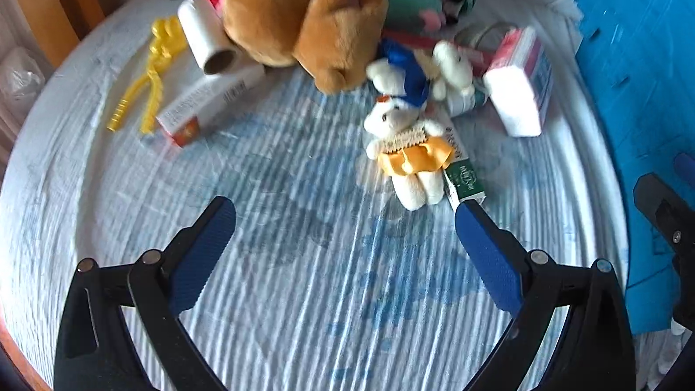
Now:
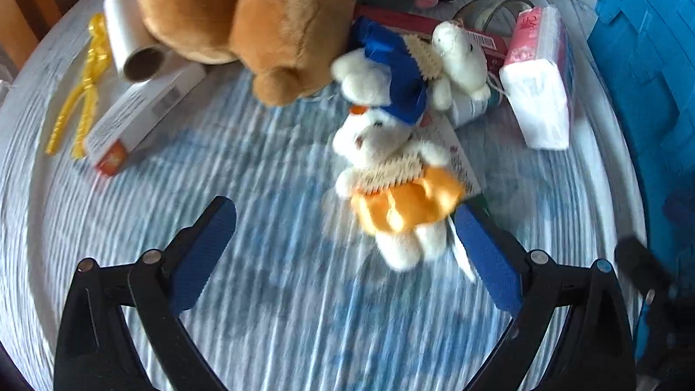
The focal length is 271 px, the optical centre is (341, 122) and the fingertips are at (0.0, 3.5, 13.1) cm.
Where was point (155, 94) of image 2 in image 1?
[226, 85]
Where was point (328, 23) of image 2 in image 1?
[365, 41]
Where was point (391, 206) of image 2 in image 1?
[405, 160]
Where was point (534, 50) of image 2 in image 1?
[508, 60]
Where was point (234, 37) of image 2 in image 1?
[299, 46]
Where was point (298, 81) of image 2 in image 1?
[344, 77]
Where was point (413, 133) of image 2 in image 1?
[420, 115]
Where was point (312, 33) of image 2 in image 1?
[355, 46]
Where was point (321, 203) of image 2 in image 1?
[355, 164]
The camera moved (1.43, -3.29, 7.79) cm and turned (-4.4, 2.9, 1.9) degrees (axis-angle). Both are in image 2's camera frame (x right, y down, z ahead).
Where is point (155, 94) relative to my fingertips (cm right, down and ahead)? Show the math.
Same point in image 1: (226, 85)
Lens distortion: too large to triangulate
Estimated depth ≈ 18.0 cm
Right of the camera ≈ -15.0 cm
Down from the camera ≈ -2.3 cm
From the fingertips = (right, down, depth) − fingertips = (-15.0, -2.3, 18.0) − (0.0, 3.5, 13.1) = (-15.0, -5.8, 4.9) cm
Between the fingers? no
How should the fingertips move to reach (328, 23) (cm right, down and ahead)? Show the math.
Same point in image 1: (365, 41)
Lens distortion: too large to triangulate
Estimated depth ≈ 14.2 cm
Right of the camera ≈ -0.8 cm
Down from the camera ≈ -5.4 cm
From the fingertips = (right, down, depth) − fingertips = (-0.8, -5.4, 14.2) − (0.0, 3.5, 13.1) = (-0.8, -8.9, 1.1) cm
Between the fingers? no
